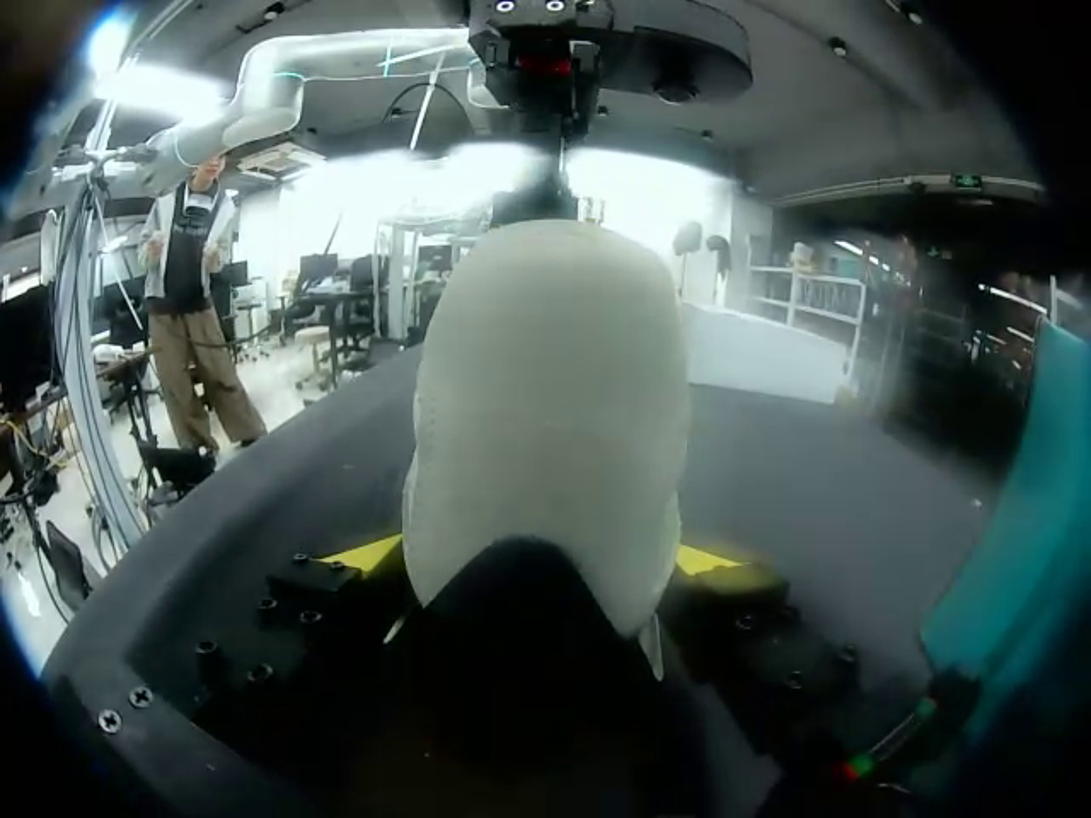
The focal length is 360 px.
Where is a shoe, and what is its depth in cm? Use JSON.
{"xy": [548, 428], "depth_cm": 6.3}
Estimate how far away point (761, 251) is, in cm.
413.4
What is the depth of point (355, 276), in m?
3.41
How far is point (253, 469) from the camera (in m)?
0.18
